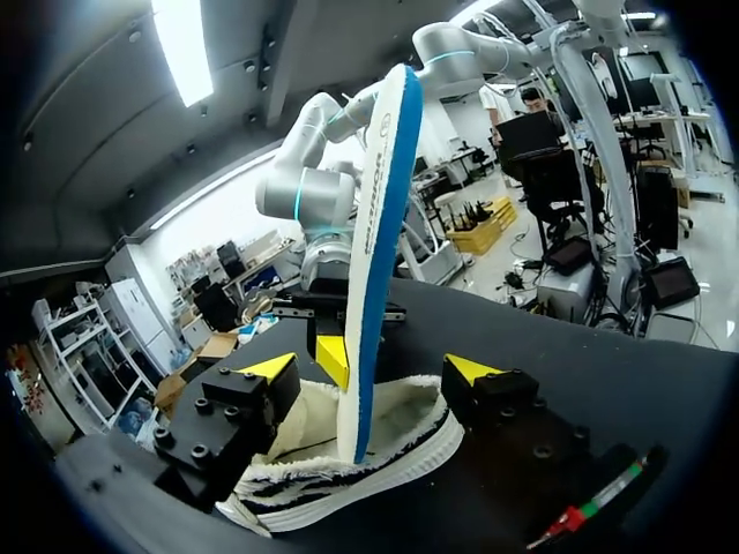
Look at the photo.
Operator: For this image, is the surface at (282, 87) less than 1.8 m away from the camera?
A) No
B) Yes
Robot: A
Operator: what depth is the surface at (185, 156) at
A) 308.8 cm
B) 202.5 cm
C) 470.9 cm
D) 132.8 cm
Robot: A
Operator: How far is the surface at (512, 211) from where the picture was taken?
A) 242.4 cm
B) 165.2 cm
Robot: A
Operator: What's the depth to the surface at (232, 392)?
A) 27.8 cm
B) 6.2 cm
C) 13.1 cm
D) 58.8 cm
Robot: B
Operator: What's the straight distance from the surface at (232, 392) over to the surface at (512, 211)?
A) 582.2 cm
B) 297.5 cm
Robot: B
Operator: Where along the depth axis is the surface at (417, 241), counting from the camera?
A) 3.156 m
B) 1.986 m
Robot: B
